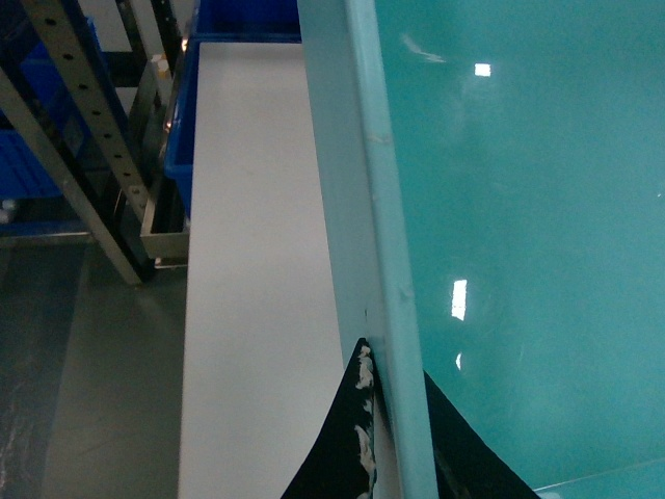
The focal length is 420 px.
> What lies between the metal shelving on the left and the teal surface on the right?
A long white surface
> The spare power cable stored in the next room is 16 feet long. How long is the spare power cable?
The spare power cable is 16 feet long.
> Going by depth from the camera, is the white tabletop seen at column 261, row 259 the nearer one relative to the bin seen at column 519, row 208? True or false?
False.
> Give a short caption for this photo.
Glossy teal surface beside metal shelving
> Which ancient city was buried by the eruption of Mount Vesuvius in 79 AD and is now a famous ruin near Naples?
The city was Pompeii.
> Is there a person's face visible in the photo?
No, there is no face visible in the photo.
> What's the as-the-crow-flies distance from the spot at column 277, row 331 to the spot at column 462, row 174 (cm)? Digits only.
22.5
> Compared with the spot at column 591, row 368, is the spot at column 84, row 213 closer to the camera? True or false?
False.
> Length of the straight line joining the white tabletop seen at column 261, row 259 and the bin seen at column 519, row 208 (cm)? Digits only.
25.5
